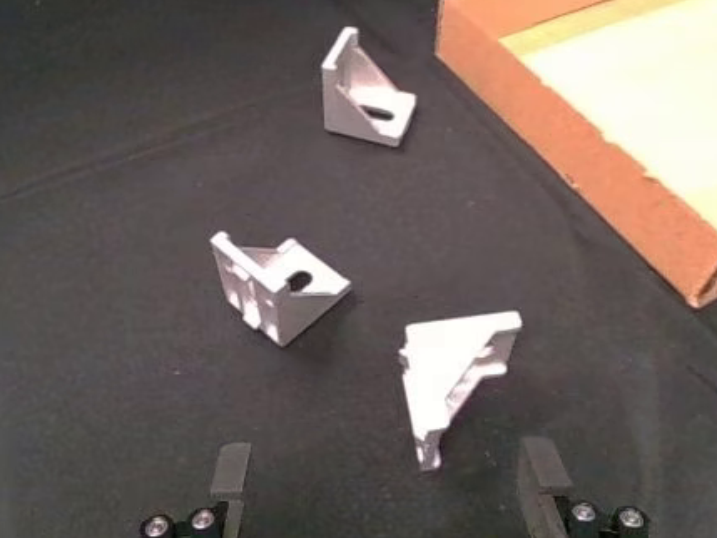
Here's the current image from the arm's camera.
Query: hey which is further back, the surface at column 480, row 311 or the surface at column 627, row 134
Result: The surface at column 627, row 134
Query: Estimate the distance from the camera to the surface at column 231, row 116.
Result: 33.9 cm
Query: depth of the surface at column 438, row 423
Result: 21.2 cm
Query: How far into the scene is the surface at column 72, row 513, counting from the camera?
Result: 22.1 cm
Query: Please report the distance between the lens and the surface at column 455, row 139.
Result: 33.3 cm
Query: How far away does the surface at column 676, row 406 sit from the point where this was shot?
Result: 25.1 cm
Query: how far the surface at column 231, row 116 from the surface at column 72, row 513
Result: 20.3 cm
